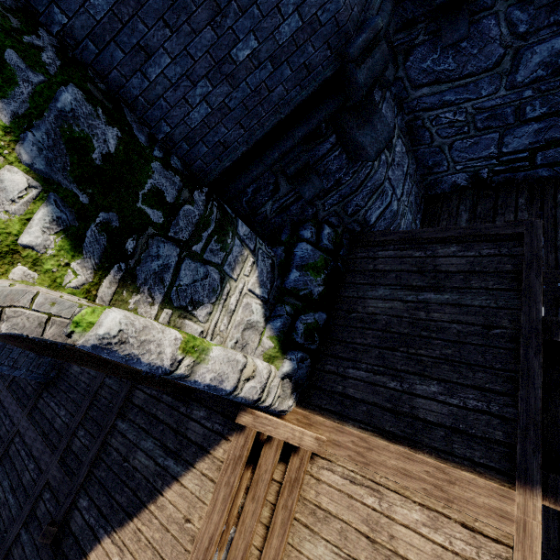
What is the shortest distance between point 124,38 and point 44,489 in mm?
8118

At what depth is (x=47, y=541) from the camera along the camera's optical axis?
433 cm

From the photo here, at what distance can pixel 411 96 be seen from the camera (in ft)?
17.0

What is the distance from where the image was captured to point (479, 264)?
11.7 ft

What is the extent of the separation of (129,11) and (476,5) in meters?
4.42

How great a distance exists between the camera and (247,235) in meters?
3.75

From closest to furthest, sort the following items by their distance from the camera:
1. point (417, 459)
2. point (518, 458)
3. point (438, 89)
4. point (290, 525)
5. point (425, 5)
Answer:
point (518, 458) < point (417, 459) < point (290, 525) < point (425, 5) < point (438, 89)

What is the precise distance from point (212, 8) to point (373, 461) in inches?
176

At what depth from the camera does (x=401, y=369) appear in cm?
346

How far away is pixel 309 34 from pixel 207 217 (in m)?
1.95

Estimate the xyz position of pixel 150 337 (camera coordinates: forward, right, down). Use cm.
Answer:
(243, -107, 48)

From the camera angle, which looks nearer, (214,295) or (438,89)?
(214,295)

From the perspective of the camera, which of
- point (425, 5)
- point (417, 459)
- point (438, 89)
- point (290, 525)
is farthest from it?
point (438, 89)

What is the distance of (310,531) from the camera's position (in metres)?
3.15

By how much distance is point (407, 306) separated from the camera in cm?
381

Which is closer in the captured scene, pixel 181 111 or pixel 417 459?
pixel 181 111

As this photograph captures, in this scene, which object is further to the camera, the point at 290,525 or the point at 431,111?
the point at 431,111

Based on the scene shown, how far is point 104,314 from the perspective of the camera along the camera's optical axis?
2.22 m

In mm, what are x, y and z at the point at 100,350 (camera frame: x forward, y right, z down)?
(2214, -1362, 535)

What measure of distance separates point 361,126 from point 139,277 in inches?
123

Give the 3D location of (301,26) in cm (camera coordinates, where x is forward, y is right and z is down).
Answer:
(263, 19, -228)

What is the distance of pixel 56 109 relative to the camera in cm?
208

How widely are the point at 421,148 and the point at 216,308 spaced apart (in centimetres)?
542
